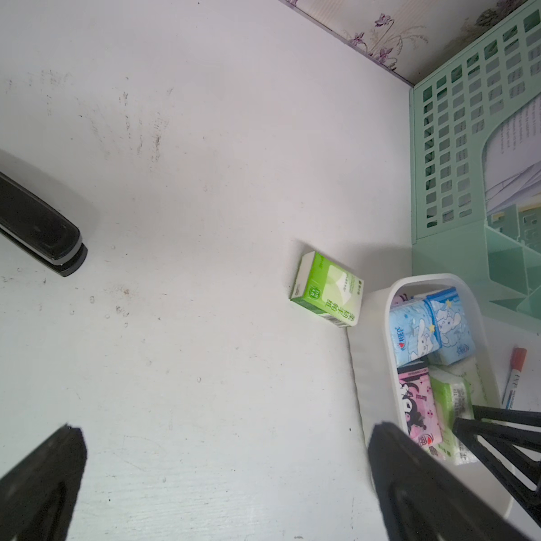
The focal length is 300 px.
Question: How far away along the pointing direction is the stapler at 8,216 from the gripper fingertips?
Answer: Something like 13.5 cm.

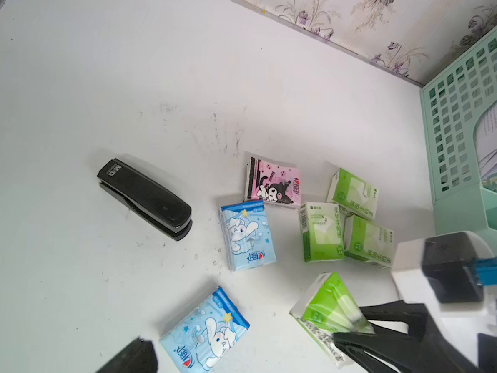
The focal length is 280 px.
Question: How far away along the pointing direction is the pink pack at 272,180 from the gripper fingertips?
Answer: Something like 27.3 cm.

